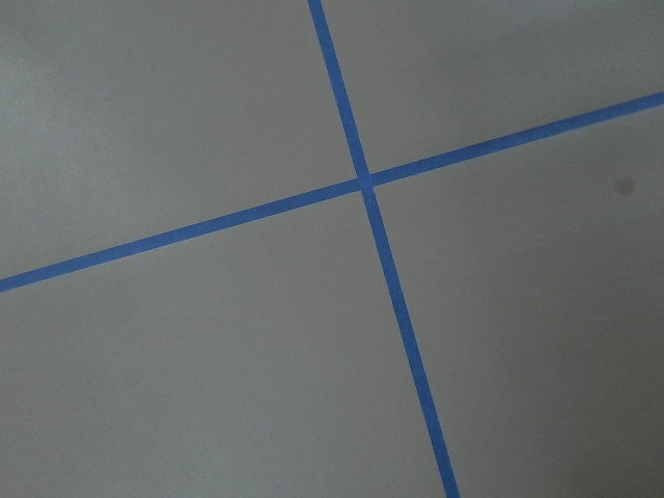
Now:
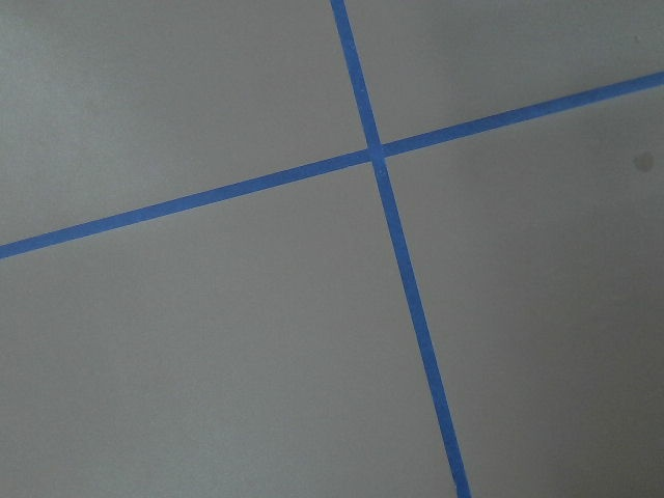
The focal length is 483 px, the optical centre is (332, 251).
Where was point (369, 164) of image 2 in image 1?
[359, 193]
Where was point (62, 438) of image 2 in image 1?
[64, 465]
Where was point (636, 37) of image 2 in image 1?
[613, 66]
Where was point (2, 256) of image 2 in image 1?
[5, 289]
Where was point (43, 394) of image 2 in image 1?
[45, 423]
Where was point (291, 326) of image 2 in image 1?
[285, 352]
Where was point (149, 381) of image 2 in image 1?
[149, 408]
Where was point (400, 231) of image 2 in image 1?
[390, 258]
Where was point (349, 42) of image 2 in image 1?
[336, 76]
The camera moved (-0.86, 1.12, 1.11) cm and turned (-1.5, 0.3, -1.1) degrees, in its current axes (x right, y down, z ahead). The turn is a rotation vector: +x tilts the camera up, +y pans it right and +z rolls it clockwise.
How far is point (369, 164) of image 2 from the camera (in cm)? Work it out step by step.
Same point in image 1: (359, 193)
Lens distortion: small
Without the rotation = (359, 193) rotated by (1.5, -0.3, 1.1) degrees = (358, 181)
Shift in y = 181 - 164 = 17 px
Pixels from centre = 181 - 251 = -70 px
Depth = (focal length * move down - pixels from centre * move ahead) / shift = (483 * 1.12 - (-70) * 1.11) / 17 = (540.96 - (-77.7)) / 17 = 618.66 / 17 = 36.4 cm
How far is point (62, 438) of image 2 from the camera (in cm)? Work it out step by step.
Same point in image 1: (64, 465)
Lens distortion: small
Without the rotation = (64, 465) rotated by (1.5, -0.3, 1.1) degrees = (60, 446)
Shift in y = 446 - 438 = 8 px, too small to triangulate
Depth ≈ 37.7 cm
